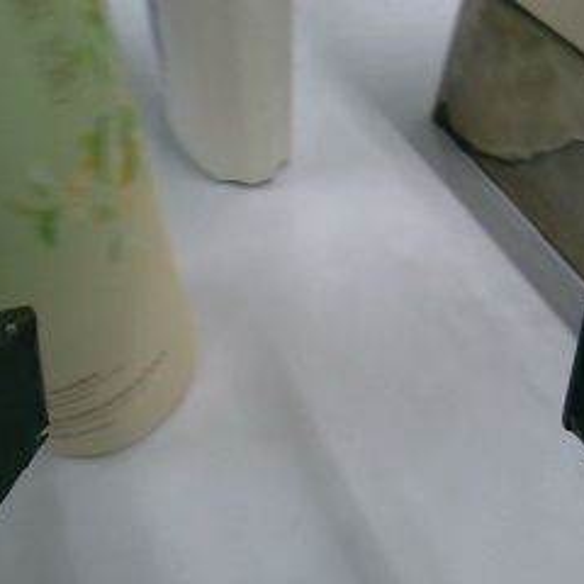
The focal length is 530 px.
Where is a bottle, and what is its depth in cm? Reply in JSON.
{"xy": [225, 37], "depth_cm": 19.6}
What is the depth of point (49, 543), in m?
0.177
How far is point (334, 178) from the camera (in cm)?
26.0
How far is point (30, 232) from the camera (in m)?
0.102
